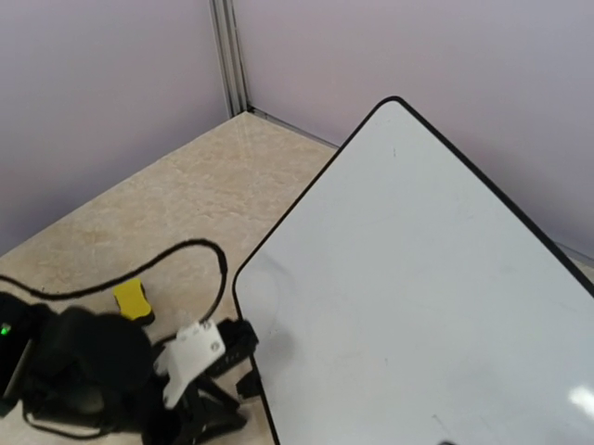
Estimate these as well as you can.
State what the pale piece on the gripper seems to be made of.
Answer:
Plastic
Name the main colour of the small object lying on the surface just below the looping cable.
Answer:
Yellow
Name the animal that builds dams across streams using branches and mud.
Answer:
Beaver
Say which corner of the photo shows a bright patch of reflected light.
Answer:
The bottom right corner
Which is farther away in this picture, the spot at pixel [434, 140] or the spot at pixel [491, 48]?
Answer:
The spot at pixel [491, 48]
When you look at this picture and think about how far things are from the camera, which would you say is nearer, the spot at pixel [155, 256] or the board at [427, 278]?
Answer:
The board at [427, 278]
